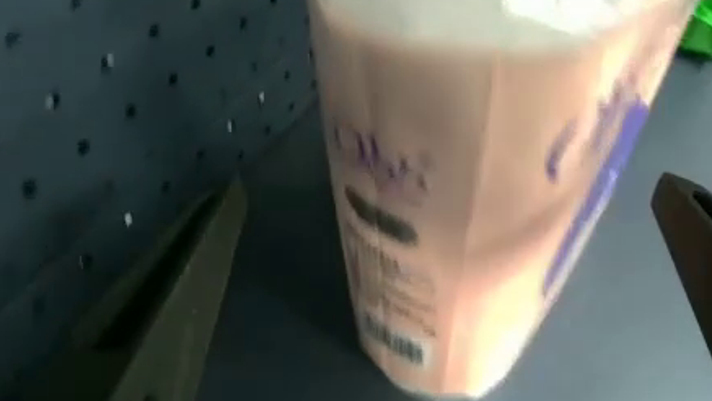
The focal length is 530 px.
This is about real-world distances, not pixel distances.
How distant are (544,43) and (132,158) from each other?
22.1 cm

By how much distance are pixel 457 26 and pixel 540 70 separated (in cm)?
1.8

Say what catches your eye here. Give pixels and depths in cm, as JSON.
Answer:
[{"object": "pack", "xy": [479, 188], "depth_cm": 11.6}]

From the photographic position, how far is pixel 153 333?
0.275 ft

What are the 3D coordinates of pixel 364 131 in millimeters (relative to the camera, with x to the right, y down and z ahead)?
(2, -15, 115)

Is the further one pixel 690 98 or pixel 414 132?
pixel 690 98

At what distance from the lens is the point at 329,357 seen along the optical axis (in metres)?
0.26

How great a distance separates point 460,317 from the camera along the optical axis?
0.16 metres

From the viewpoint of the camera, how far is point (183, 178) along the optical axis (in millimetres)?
292

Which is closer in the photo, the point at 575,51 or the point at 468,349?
the point at 575,51

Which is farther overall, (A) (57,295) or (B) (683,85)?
(B) (683,85)

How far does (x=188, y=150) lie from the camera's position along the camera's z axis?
0.29 meters

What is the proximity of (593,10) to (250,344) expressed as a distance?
22.6 cm

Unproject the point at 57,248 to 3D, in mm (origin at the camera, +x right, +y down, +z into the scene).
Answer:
(-131, 22, 252)

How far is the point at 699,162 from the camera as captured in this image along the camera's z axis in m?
0.31

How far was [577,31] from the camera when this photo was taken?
95mm

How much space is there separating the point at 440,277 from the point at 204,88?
0.606ft

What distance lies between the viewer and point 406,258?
14.4 centimetres
